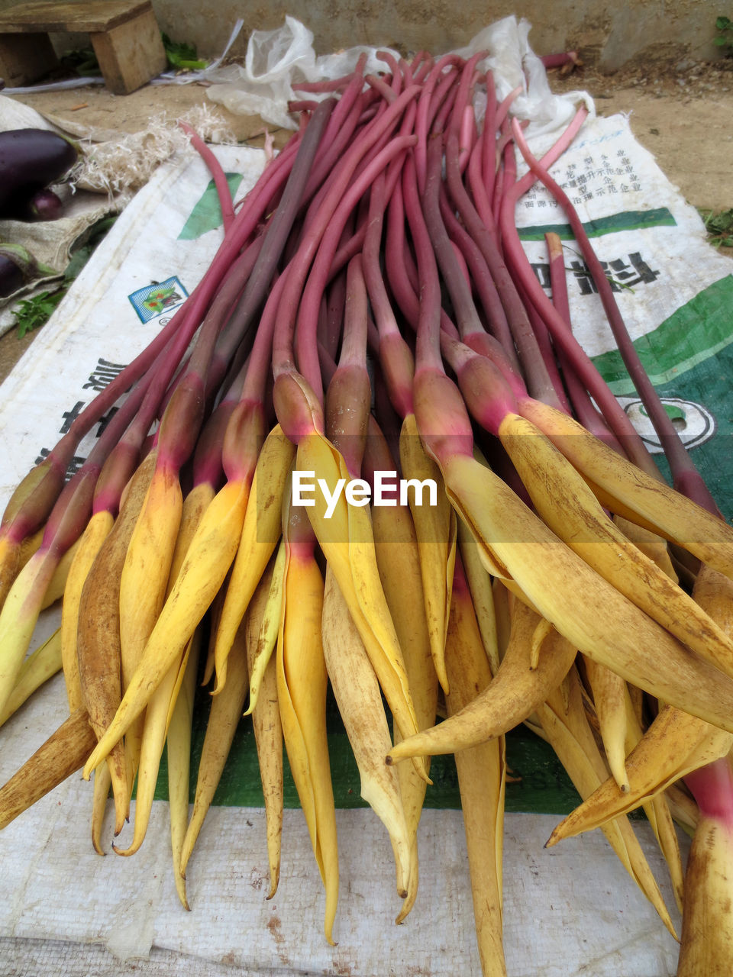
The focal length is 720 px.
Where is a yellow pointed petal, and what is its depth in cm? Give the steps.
Pixel: (414, 653)
Edge pixels: (398, 507), (405, 917)
Apparent span = sqrt((405 - 398)^2 + (917 - 507)^2) = 410 px
Actual span ≈ 24.3 cm
Distance = focal length * actual span / apparent span = 720 * 24.3 / 410 = 42.7 cm
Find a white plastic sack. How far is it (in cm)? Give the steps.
Pixel: (303, 63)
Edge pixels: (206, 72), (590, 98)
Apparent span = sqrt((590 - 206)^2 + (98 - 72)^2) = 385 px
Actual span ≈ 52.2 cm
Distance = focal length * actual span / apparent span = 720 * 52.2 / 385 = 97.6 cm
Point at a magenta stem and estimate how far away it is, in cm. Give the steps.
Pixel: (214, 174)
Edge pixels: (181, 119), (233, 222)
Apparent span = sqrt((233 - 181)^2 + (222 - 119)^2) = 115 px
Actual span ≈ 13.3 cm
Distance = focal length * actual span / apparent span = 720 * 13.3 / 115 = 83.3 cm
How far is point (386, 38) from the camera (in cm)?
112.6
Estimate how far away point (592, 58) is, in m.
1.09
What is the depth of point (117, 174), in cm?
87.8
